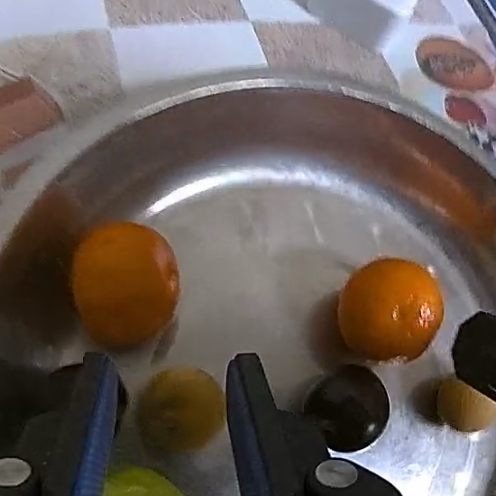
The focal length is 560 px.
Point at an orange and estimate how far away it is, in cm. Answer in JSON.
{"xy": [122, 272], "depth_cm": 15.9}
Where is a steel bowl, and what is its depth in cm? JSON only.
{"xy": [278, 183], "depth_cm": 20.8}
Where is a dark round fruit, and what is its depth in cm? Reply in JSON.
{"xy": [347, 403], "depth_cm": 16.0}
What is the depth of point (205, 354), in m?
0.18
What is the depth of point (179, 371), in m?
0.17
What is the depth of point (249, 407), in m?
0.10
